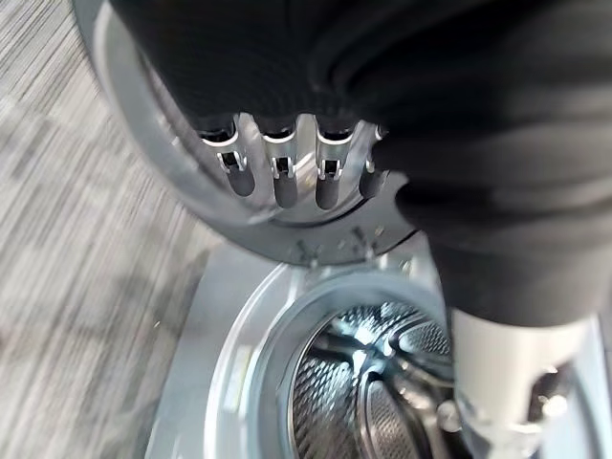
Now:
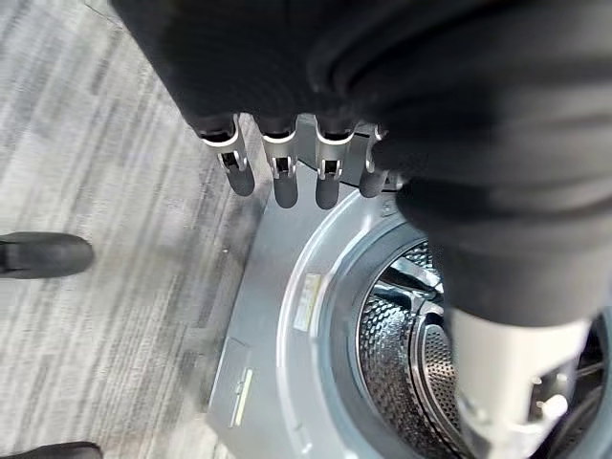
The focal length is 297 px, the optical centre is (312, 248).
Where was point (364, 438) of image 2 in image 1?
out of view
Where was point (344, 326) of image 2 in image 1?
[275, 401]
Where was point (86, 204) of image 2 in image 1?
out of view
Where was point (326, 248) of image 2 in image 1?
[256, 318]
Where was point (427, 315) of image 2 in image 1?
[369, 373]
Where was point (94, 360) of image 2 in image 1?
out of view
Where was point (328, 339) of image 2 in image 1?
[257, 418]
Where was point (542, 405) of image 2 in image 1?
on the gripper
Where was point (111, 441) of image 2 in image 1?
out of view
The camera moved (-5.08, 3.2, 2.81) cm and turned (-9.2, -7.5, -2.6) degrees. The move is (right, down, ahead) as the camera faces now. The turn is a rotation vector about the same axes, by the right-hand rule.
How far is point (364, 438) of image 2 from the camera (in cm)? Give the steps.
Same point in image 1: out of view, so can't triangulate
Estimated depth: about 34.1 cm
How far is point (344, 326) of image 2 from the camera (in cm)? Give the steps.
Same point in image 1: (275, 401)
Lens distortion: small
With the camera's turn undone = (275, 401) rotated by (9.2, 7.5, 2.6) degrees = (310, 343)
Shift in x = 310 - 344 = -34 px
Pixels from centre = 310 - 312 = -2 px
Depth = (focal length * move right - pixels from centre * move ahead) / shift = (297 * (-5.08) - (-2) * 2.81) / (-34) = (-1508.76 - (-5.62)) / (-34) = -1503.14 / (-34) = 44.2 cm
